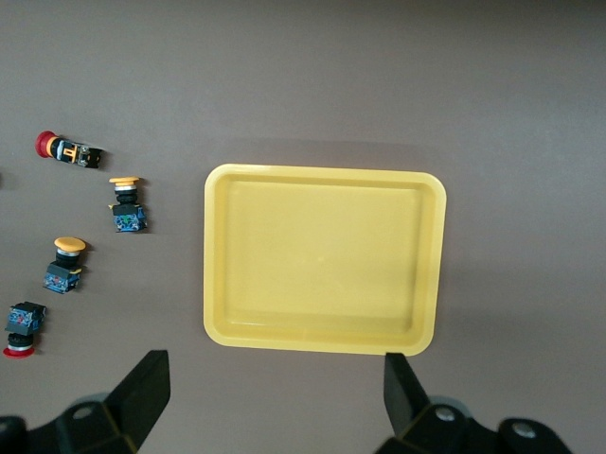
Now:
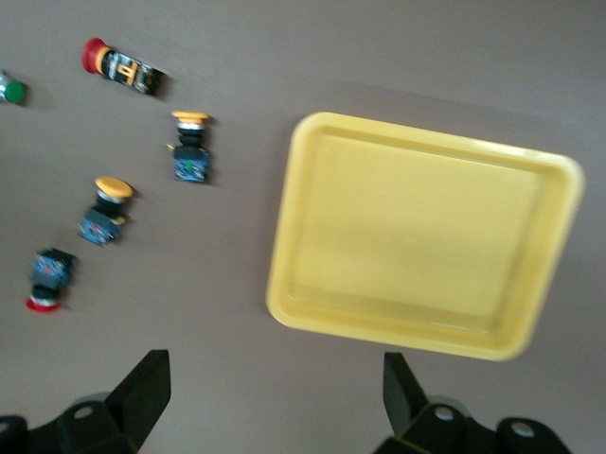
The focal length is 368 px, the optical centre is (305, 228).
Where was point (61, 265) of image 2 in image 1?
[30, 313]
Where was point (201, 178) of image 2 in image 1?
[137, 228]
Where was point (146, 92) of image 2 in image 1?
[87, 166]
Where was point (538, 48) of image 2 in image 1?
[390, 93]
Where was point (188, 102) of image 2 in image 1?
[124, 169]
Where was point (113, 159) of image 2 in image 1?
[68, 221]
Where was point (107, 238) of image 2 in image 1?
[67, 287]
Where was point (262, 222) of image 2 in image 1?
[194, 259]
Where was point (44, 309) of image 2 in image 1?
[20, 355]
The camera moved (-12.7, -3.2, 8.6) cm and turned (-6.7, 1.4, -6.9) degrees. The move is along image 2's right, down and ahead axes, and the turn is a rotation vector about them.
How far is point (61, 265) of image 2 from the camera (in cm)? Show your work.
Same point in image 1: (30, 313)
Lens distortion: small
Corrected for the turn = (30, 313) rotated by (6.7, -1.4, 6.9) degrees = (14, 236)
Disparity in x = 14 - 61 = -47 px
Pixels from centre = 14 - 305 = -291 px
Depth = (focal length * move right - pixels from centre * move ahead) / disparity = (368 * (-12.7) - (-291) * 8.6) / (-47) = (-4673.6 - (-2502.6)) / (-47) = -2171 / (-47) = 46.2 cm
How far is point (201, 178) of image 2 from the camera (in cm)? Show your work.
Same point in image 1: (137, 228)
Lens distortion: small
Corrected for the turn = (137, 228) rotated by (6.7, -1.4, 6.9) degrees = (128, 163)
Disparity in x = 128 - 201 = -73 px
Pixels from centre = 128 - 305 = -177 px
Depth = (focal length * move right - pixels from centre * move ahead) / disparity = (368 * (-12.7) - (-177) * 8.6) / (-73) = (-4673.6 - (-1522.2)) / (-73) = -3151.4 / (-73) = 43.2 cm
